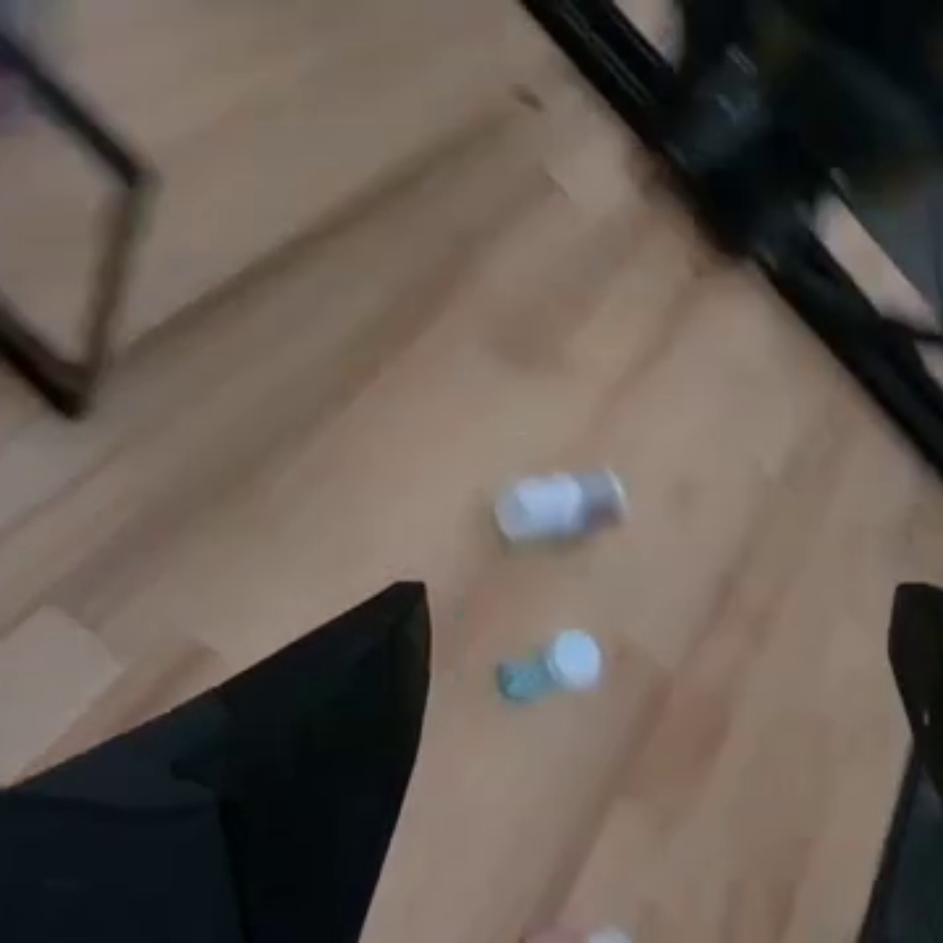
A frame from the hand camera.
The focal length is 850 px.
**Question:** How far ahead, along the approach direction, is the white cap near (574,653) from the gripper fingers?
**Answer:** 256 millimetres

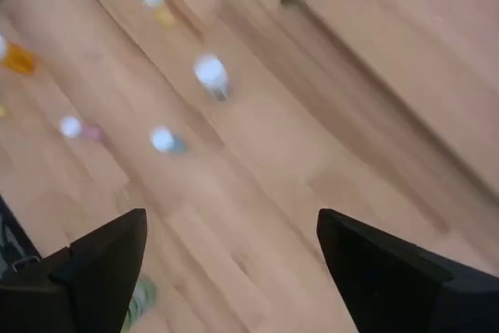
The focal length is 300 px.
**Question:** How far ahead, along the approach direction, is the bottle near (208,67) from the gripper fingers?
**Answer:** 281 millimetres

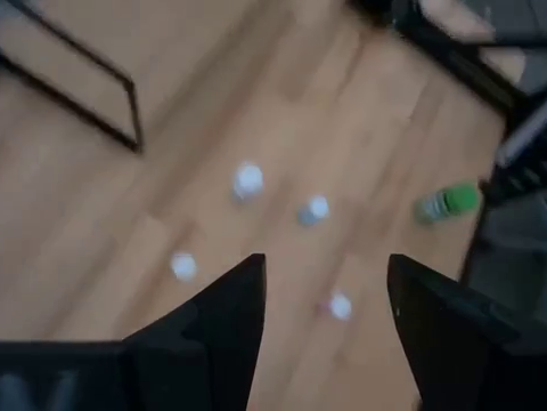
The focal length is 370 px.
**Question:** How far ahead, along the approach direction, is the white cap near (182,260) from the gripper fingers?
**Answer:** 276 millimetres

